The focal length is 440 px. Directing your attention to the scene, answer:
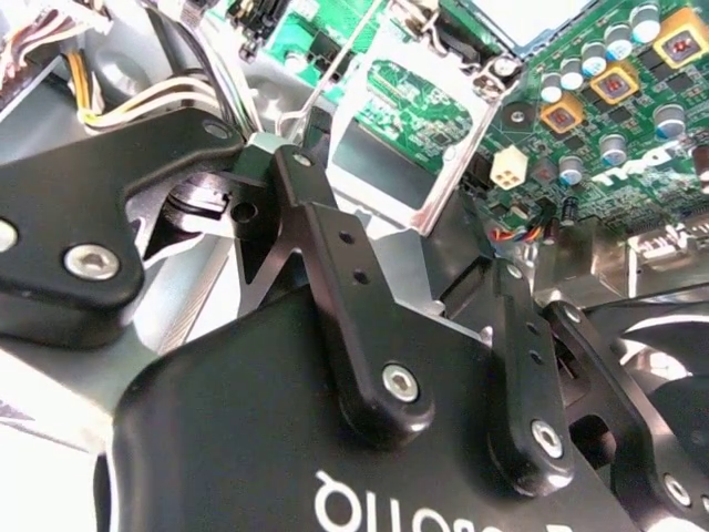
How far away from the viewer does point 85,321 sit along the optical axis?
62 mm

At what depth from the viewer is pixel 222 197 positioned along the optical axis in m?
0.11

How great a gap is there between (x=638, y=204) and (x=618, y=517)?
0.463 feet

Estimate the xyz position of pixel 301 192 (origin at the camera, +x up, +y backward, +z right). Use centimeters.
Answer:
(1.7, -10.3, -1.2)

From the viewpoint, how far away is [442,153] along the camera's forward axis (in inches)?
7.61

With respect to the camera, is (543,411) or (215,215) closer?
(543,411)

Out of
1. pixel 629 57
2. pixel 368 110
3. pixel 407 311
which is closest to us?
pixel 407 311

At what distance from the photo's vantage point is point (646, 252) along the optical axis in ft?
0.63

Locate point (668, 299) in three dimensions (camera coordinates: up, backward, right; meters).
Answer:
(-0.012, -0.146, 0.106)

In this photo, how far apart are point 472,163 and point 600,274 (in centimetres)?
7.2

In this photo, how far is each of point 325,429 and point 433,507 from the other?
0.02 m

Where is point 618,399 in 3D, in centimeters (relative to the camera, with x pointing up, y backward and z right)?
(-3.3, -10.6, 6.5)

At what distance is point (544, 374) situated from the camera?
91mm

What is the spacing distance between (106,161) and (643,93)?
157 millimetres

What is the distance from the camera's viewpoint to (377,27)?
152mm

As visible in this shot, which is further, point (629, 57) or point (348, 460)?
point (629, 57)

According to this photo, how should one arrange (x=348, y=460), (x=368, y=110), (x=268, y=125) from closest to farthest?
(x=348, y=460) < (x=368, y=110) < (x=268, y=125)

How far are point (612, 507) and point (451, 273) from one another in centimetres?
7.6

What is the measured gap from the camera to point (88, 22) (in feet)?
0.48

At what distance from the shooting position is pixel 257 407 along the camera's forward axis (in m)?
0.06

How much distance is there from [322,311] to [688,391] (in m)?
0.12

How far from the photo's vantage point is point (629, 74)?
13.1 cm

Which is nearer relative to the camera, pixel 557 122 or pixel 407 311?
pixel 407 311
